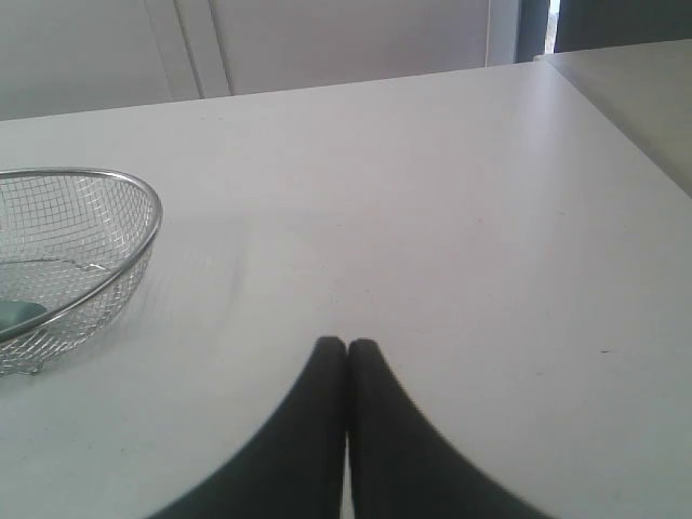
**Question:** Give me the range from the camera to the spot at pixel column 331, row 204.
**Answer:** About 46.2 cm

**Question:** Looking at this photo, would you say the spot at pixel column 134, row 138 is nearer to the camera than the spot at pixel column 425, row 209?
**Answer:** Nope

**Question:** Give me the depth of the spot at pixel column 646, row 190.
**Answer:** About 42.4 cm

**Question:** Need depth of the spot at pixel column 399, row 187 from the camera.
**Answer:** About 47.2 cm

**Question:** How much is the distance from the spot at pixel column 331, row 204 to the spot at pixel column 233, row 183?
**Answer:** About 11.2 cm

